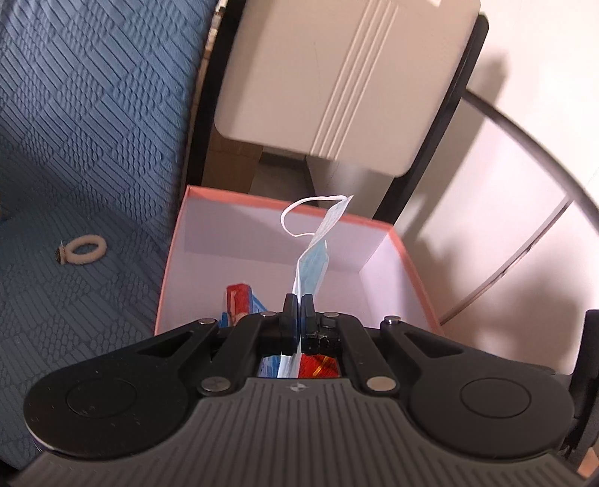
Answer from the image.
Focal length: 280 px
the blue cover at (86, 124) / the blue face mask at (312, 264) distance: 330mm
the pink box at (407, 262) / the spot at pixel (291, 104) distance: 262mm
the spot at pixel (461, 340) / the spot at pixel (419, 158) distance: 317mm
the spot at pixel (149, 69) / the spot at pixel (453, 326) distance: 591mm
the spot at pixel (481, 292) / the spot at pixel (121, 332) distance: 530mm
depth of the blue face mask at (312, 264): 180mm
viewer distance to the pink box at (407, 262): 375mm
